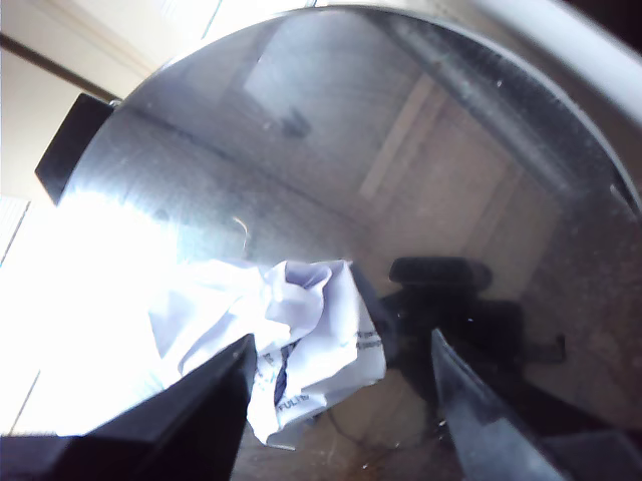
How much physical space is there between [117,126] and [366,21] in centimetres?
13.4

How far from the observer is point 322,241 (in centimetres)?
20.2

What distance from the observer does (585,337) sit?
173 mm

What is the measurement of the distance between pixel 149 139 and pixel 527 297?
0.621 feet

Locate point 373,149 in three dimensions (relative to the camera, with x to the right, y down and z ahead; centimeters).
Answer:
(1.8, -4.4, 19.8)

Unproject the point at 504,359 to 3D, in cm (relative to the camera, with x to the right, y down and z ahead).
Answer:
(6.8, 4.3, 18.0)

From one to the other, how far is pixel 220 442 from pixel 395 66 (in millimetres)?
163

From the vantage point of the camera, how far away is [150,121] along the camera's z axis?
0.228 meters

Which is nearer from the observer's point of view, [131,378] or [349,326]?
[349,326]

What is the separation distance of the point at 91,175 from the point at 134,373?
104mm

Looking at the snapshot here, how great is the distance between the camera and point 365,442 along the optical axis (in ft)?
0.630

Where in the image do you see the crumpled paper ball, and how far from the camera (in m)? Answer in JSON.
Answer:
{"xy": [302, 332], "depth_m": 0.148}

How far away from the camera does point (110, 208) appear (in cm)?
23.2

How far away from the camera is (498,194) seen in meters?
0.183

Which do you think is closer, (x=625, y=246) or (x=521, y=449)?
(x=521, y=449)

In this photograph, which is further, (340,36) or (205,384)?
(340,36)

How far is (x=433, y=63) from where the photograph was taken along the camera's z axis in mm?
192

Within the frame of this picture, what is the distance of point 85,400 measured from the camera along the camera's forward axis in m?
0.228
